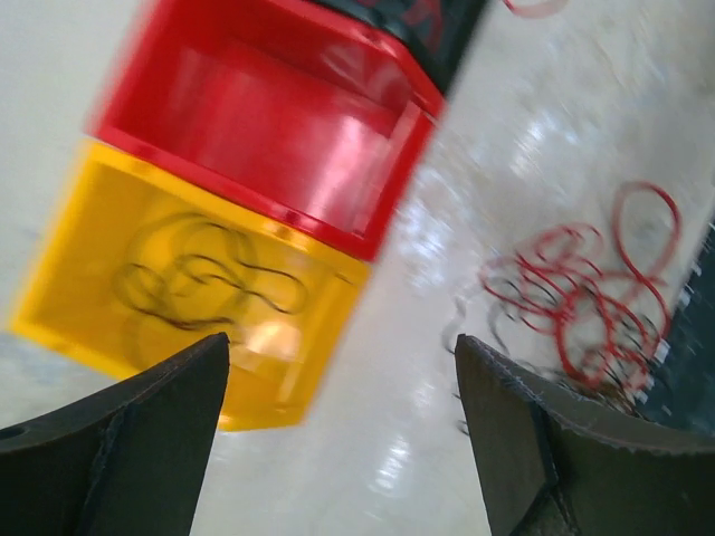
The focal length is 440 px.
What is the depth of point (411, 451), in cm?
32.8
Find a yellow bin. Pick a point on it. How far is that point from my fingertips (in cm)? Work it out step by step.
Where the fingertips would meet: pixel (340, 343), depth ≈ 14.8 cm
Yellow bin: pixel (154, 265), depth ≈ 31.9 cm
Ahead = object depth - fingertip depth = 31.9 - 14.8 = 17.1 cm
Right of the fingertips ≈ -14.6 cm
Down from the fingertips ≈ -2.9 cm
Straight-line distance = √(ahead² + right² + down²) = √(17.1² + (-14.6)² + (-2.9)²) = 22.7 cm
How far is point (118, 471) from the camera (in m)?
0.080
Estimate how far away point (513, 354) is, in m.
0.327
